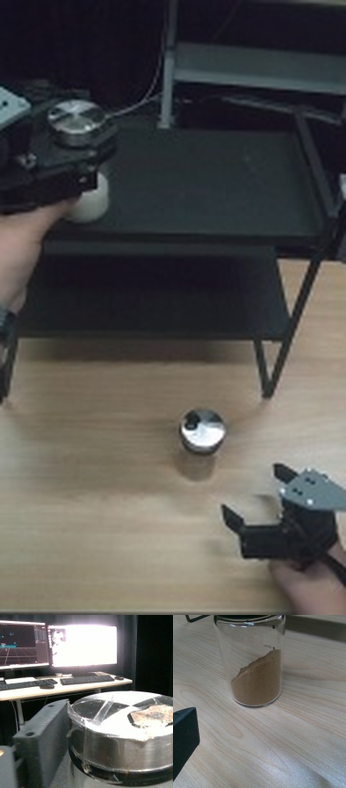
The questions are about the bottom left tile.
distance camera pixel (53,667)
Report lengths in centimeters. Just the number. 167
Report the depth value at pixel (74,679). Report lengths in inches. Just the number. 59
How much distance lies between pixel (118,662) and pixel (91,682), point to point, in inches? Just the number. 24
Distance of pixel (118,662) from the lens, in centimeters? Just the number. 190
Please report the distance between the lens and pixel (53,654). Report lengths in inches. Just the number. 65
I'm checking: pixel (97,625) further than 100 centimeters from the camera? yep
